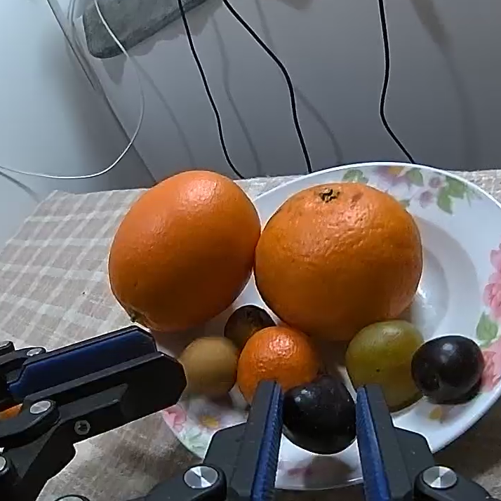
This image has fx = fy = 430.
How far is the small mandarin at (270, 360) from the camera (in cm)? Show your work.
Physical span ≈ 3.2 cm
Edges: (236, 372), (314, 346)
Span in pixels = √((314 - 236)² + (372 - 346)²) = 82 px
Depth = focal length × physical span / span in pixels = 430 × 3.2 / 82 = 16.8 cm
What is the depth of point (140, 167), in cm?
65.1
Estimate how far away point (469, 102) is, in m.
0.396
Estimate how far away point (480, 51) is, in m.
0.350
